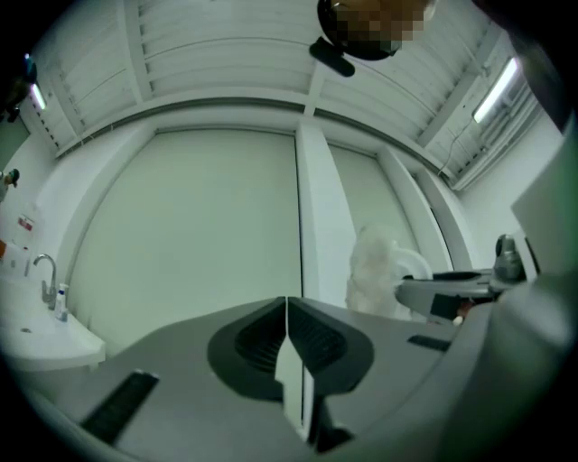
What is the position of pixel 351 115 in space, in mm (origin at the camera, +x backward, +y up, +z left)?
(-1132, 1234, -677)

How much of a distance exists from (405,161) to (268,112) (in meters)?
1.787

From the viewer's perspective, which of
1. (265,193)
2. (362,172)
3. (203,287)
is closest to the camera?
(203,287)

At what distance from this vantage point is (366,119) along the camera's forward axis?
1.144 meters

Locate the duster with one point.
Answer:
(380,268)

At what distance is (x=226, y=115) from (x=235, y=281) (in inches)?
62.36

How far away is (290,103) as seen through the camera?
1.089 meters

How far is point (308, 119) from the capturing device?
3.932ft

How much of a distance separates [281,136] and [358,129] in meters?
0.888

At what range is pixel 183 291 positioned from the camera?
65.4 centimetres

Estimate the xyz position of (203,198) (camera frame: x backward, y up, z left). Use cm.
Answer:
(-89.2, 23.7, 62.3)

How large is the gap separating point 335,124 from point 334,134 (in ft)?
0.416

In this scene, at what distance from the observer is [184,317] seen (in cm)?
57.9

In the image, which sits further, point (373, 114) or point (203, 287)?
point (373, 114)

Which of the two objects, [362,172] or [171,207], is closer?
[171,207]

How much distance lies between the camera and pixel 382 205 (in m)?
1.201

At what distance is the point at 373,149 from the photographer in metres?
1.436

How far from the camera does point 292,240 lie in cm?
87.6
